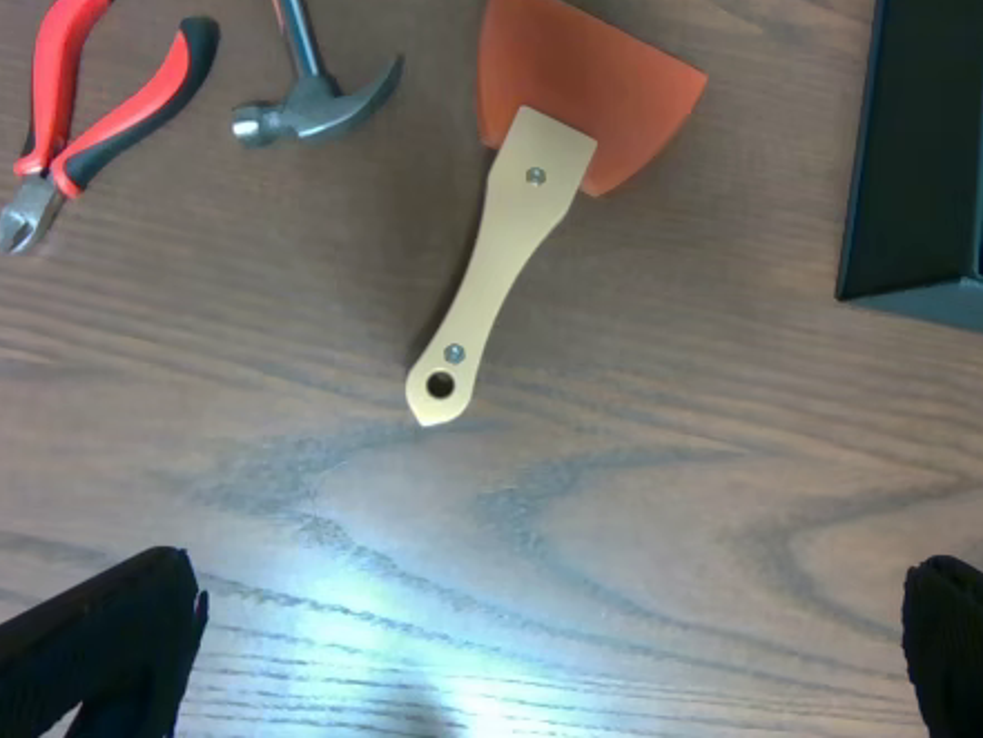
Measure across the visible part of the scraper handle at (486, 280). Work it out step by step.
True size ≈ 12.8 cm
Opposite edges: (419, 423), (561, 122)
Size in the image = √((561 - 419)² + (423 - 122)²) = 333 px
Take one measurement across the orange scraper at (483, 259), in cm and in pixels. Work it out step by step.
True size ≈ 17.5 cm
Opposite edges: (409, 405), (605, 22)
Size in the image = √((605 - 409)² + (405 - 22)²) = 430 px
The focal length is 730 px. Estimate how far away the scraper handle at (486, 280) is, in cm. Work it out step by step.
Distance = focal length × true size / size in the image = 730 × 12.8 / 333 = 28.1 cm
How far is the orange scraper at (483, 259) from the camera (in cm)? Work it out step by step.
Distance = focal length × true size / size in the image = 730 × 17.5 / 430 = 29.7 cm
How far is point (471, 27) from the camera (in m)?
0.296
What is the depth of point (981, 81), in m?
0.244
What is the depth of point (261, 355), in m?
0.276
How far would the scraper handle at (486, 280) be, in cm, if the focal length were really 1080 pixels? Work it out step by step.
Distance = focal length × true size / size in the image = 1080 × 12.8 / 333 = 41.5 cm
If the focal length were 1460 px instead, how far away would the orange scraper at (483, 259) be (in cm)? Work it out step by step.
Distance = focal length × true size / size in the image = 1460 × 17.5 / 430 = 59.4 cm
